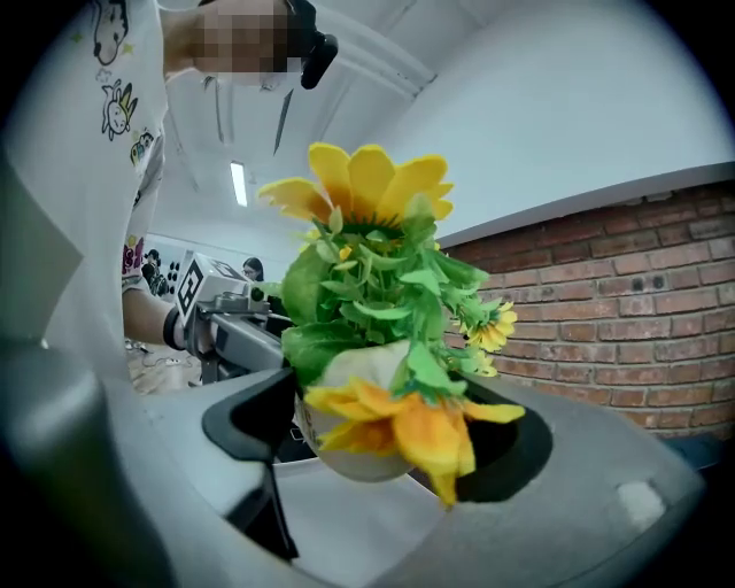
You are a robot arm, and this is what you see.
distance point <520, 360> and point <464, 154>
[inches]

30.4

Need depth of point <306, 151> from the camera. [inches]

73.0

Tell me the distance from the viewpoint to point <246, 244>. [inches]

125.2

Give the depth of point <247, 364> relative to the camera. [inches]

4.4

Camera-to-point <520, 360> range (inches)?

16.0

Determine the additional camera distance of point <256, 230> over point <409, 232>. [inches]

128.5

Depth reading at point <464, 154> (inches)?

21.2

